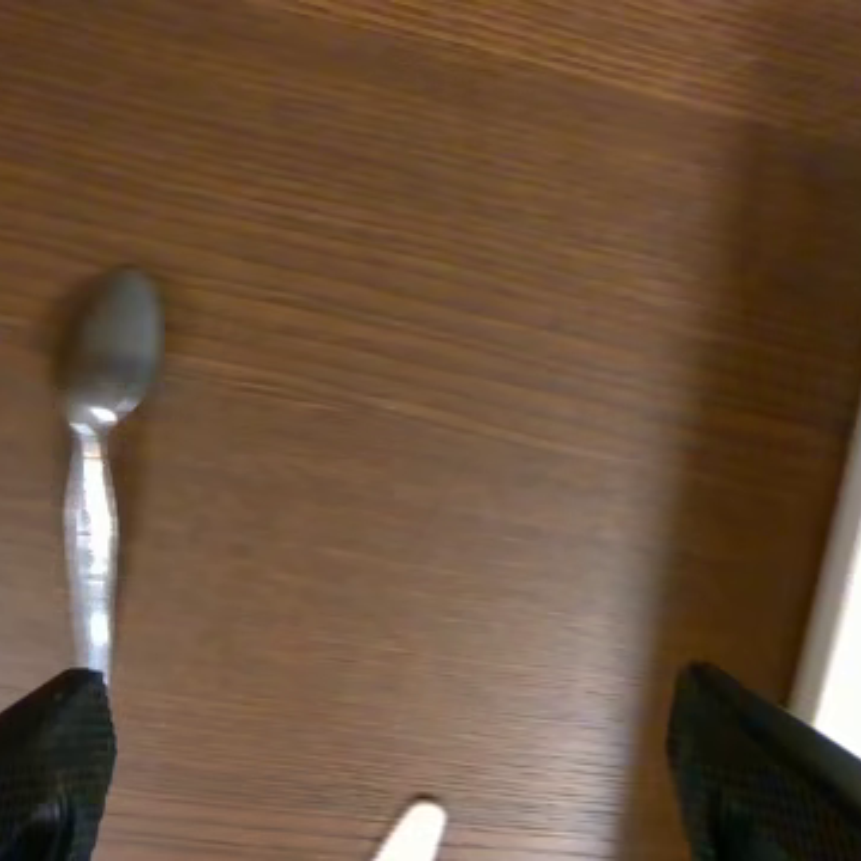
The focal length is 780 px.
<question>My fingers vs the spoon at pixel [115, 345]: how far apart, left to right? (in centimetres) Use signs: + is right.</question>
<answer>-7.6</answer>
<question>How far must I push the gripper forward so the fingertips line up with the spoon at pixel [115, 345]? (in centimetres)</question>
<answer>12.8</answer>
